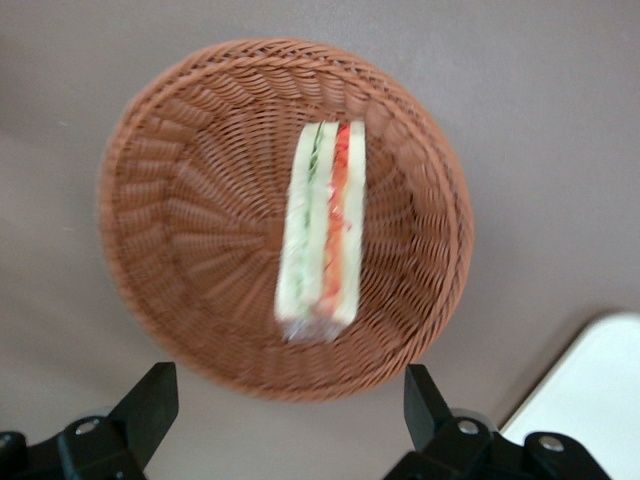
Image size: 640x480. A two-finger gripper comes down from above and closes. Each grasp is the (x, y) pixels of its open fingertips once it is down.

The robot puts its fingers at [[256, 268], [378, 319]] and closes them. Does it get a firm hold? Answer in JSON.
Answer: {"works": true}

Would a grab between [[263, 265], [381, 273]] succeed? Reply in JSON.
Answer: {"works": true}

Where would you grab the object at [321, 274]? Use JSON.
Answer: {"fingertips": [[271, 257], [373, 269]]}

